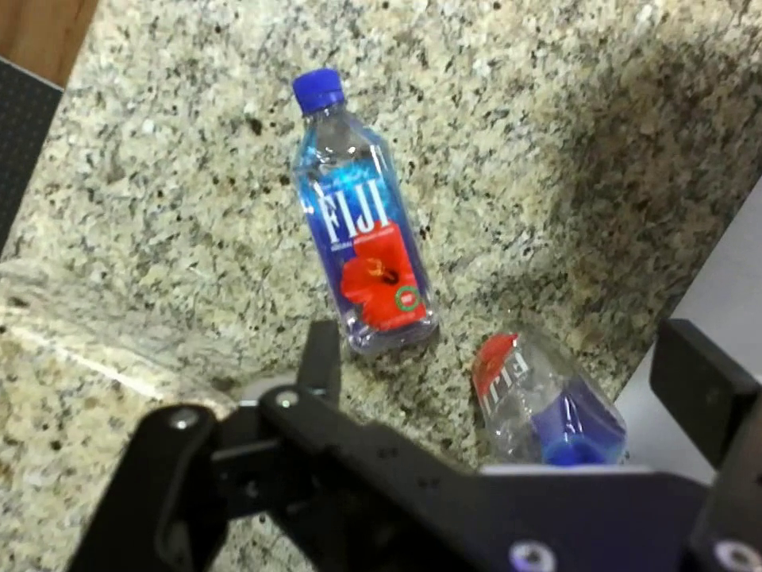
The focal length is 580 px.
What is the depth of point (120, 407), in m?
0.328
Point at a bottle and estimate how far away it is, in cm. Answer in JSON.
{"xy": [552, 418], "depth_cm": 30.1}
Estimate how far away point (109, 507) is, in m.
0.086
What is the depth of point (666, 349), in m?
0.155
